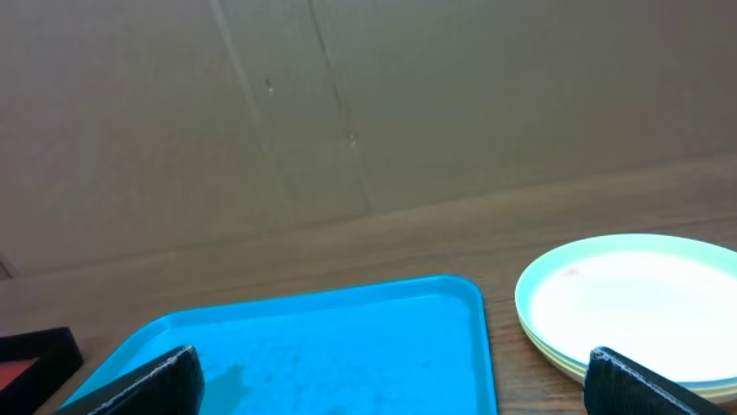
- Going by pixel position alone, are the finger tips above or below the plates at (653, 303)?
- Below
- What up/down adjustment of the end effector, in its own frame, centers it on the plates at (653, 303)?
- Down by 125 mm
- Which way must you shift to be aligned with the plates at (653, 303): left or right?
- Right
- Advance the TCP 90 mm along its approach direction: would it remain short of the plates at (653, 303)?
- Yes
